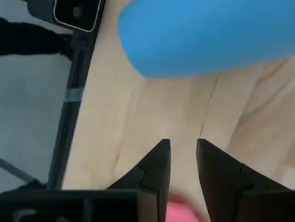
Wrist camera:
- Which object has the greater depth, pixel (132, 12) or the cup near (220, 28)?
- pixel (132, 12)
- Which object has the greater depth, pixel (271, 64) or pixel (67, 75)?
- pixel (67, 75)
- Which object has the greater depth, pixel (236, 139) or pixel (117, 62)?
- pixel (117, 62)
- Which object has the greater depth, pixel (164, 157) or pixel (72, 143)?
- pixel (72, 143)
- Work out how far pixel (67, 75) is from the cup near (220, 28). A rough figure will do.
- around 17 centimetres
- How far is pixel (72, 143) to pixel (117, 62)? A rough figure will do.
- around 10 centimetres
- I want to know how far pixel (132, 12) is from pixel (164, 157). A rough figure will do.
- around 9 centimetres
